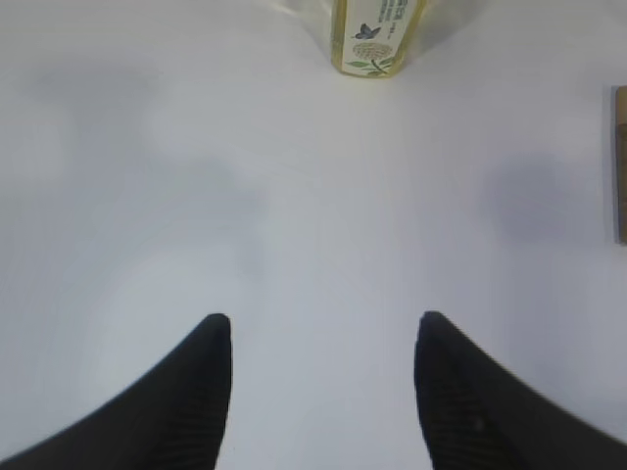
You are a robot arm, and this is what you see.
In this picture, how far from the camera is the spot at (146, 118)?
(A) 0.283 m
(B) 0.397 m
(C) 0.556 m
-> (B) 0.397 m
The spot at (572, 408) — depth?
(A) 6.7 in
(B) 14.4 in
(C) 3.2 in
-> (B) 14.4 in
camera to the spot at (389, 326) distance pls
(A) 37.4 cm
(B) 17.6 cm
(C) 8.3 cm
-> (A) 37.4 cm
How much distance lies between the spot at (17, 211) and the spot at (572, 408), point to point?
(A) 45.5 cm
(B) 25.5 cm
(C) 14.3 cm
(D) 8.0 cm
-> (A) 45.5 cm
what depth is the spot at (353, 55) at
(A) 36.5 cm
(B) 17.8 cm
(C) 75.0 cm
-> (A) 36.5 cm
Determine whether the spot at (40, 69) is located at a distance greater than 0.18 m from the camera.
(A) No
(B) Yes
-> (B) Yes
